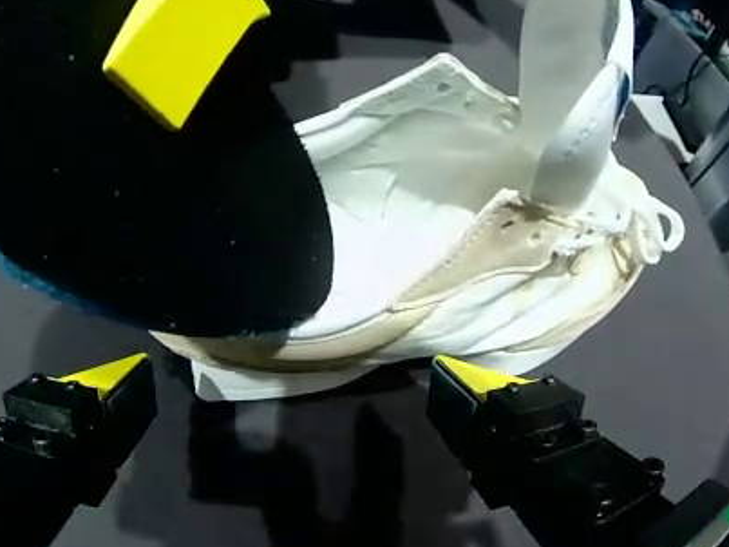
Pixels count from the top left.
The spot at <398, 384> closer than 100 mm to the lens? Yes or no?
no
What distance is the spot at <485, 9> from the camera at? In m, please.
That's 0.353 m.
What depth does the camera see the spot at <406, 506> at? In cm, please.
Roughly 16.3 cm.
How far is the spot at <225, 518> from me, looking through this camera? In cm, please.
Roughly 14.8 cm from the viewpoint.
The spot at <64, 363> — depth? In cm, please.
Roughly 16.1 cm.
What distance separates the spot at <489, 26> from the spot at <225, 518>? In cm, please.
Looks like 46.9 cm.
